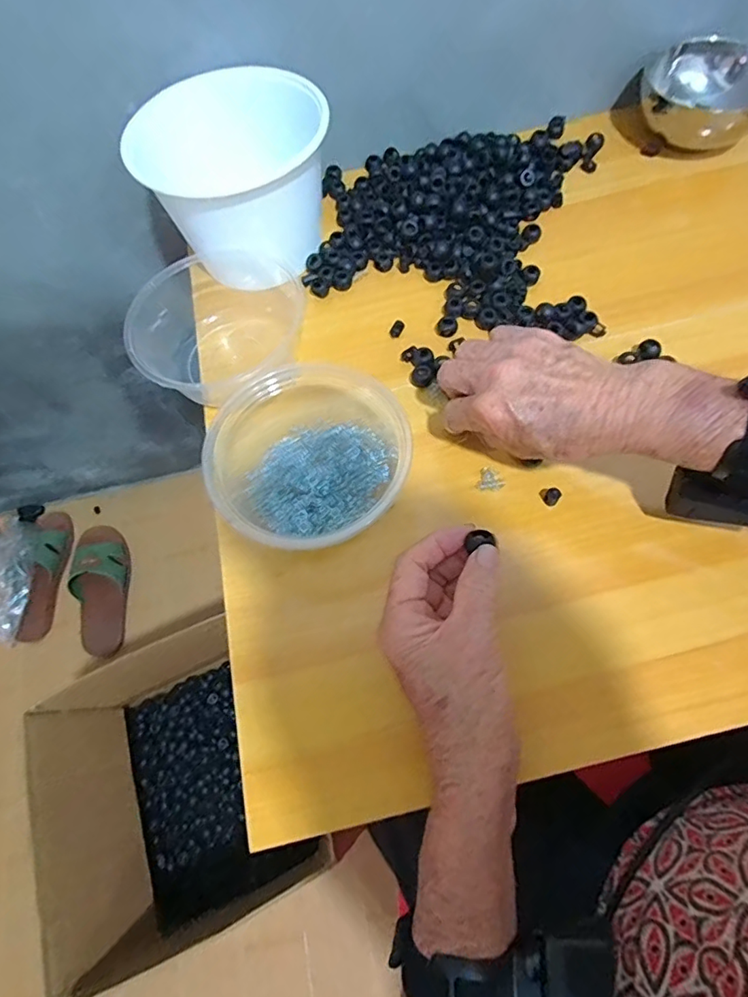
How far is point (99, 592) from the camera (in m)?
0.86
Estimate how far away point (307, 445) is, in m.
0.34
